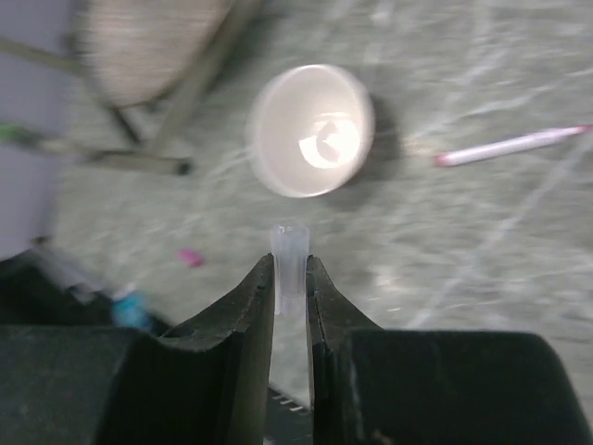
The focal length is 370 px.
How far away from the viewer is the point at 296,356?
0.409m

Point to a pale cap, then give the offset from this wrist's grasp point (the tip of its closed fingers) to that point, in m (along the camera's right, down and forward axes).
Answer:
(291, 243), offset (0.001, -0.010, -0.012)

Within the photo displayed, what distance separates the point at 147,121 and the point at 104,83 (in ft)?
0.234

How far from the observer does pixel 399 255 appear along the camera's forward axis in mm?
350

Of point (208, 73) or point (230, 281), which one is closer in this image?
point (208, 73)

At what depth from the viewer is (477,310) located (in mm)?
319

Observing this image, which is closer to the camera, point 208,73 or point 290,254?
point 290,254

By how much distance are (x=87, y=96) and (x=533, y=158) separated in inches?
24.37

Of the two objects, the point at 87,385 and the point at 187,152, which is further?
the point at 187,152

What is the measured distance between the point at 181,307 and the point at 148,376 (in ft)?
1.607

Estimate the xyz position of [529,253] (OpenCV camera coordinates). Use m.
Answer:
(0.187, 0.027, 0.299)

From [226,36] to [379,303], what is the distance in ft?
1.023

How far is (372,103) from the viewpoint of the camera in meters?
0.358

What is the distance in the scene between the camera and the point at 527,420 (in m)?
0.029

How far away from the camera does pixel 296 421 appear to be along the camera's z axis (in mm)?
410

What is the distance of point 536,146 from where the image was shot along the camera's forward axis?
0.294 m

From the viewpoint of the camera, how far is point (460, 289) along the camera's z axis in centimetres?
32.5

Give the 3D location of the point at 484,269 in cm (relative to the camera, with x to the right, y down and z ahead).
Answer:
(15.7, 4.3, 31.6)
